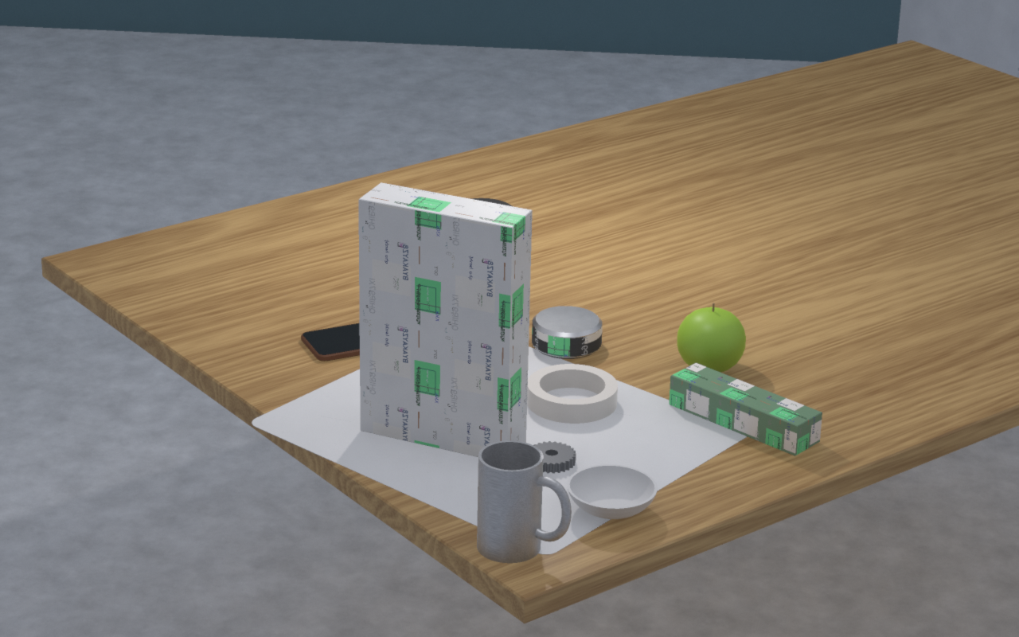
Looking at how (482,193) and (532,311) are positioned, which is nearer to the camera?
(532,311)

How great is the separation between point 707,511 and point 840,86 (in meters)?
1.42

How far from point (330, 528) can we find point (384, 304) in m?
1.16

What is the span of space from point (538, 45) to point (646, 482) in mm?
3447

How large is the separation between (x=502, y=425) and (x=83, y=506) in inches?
52.79

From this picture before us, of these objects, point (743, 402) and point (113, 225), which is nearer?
point (743, 402)

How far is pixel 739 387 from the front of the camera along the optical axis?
8.535 ft

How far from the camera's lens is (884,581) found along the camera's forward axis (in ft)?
11.41

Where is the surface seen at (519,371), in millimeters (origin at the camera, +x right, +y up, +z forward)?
(11, -58, 2487)

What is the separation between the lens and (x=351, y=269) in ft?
9.76

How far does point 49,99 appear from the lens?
5358 millimetres

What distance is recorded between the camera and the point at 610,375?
265.4 centimetres

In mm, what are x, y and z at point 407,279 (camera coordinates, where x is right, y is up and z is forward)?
(-109, 42, 2464)

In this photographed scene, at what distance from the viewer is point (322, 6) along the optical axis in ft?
18.93

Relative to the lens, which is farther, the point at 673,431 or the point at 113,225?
the point at 113,225

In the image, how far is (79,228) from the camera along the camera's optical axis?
15.300ft

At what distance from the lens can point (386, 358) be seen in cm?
251.5

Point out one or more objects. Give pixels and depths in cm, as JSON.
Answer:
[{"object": "gear", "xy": [556, 456], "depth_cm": 249.9}, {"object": "bowl", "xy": [611, 490], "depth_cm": 244.4}]
